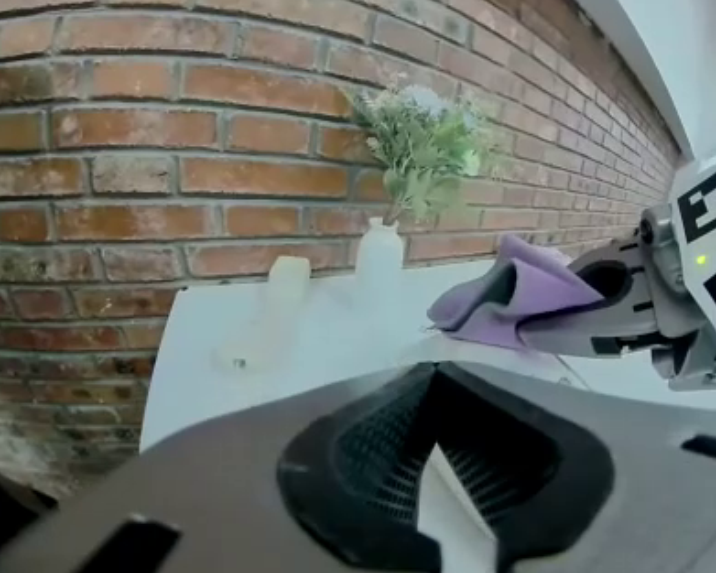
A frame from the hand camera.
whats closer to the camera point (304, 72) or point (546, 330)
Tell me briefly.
That would be point (546, 330).

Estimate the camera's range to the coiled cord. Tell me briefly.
I'd need a view that shows the coiled cord, and this one doesn't.

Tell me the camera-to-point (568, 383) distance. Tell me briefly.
Approximately 20.3 cm.

